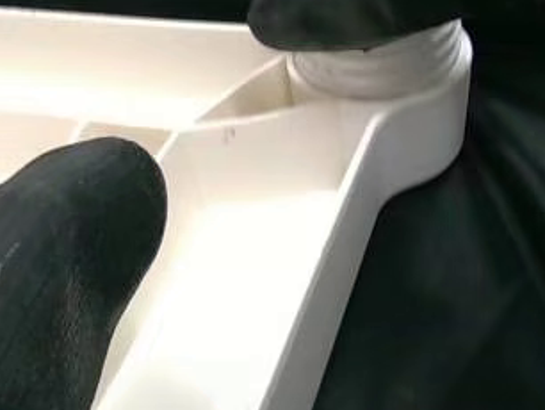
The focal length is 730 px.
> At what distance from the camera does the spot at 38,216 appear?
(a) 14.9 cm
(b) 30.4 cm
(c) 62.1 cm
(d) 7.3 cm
d
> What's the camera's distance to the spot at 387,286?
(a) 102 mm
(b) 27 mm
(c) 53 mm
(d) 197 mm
d
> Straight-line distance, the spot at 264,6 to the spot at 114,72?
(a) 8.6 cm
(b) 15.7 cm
a
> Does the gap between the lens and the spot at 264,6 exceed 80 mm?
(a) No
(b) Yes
b
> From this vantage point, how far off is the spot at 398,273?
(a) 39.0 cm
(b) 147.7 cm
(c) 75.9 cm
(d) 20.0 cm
d
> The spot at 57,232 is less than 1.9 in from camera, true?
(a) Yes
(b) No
b
